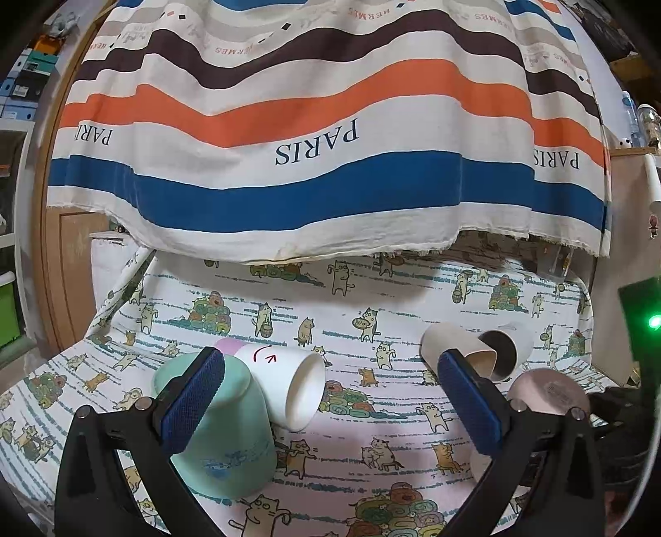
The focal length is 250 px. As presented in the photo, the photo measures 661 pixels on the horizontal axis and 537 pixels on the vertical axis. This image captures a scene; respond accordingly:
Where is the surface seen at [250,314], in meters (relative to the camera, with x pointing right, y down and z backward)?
(-0.122, 0.060, -0.377)

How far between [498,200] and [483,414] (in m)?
0.35

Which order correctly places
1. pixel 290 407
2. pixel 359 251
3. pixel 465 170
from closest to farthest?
pixel 290 407
pixel 359 251
pixel 465 170

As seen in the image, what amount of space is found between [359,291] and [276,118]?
283 mm

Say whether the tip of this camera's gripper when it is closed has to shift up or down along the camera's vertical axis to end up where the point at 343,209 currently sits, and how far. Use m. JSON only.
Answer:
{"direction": "up", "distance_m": 0.106}

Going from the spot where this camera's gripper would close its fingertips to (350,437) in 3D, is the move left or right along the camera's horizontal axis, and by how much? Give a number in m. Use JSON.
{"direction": "right", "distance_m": 0.021}

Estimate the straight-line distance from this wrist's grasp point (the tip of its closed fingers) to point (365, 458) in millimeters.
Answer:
144

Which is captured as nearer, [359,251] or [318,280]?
[359,251]

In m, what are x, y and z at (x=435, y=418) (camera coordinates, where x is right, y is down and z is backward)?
(0.121, 0.162, -0.238)

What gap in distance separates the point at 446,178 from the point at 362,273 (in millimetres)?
180

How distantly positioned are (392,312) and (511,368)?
20.9cm

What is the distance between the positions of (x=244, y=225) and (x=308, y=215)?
8.3cm

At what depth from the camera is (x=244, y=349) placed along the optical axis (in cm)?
22.8

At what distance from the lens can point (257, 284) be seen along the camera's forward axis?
37.4cm

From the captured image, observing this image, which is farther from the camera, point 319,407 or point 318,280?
point 318,280

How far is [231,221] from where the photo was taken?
30.1 cm

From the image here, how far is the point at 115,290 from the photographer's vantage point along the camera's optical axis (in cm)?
30.3

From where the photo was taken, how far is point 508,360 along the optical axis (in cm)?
30.7

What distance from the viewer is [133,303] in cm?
31.9

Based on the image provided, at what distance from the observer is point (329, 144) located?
293mm

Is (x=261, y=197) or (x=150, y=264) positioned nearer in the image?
(x=261, y=197)

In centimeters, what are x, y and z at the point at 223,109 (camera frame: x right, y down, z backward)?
(-16.5, -26.0, -30.9)

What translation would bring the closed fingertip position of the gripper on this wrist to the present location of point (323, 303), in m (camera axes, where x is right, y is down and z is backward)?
(-0.008, 0.006, -0.248)

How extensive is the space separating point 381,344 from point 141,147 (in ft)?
1.53

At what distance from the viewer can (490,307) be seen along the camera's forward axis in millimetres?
375

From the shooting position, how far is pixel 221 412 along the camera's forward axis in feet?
0.39

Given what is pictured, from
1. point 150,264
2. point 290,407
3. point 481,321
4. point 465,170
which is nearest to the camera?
point 290,407
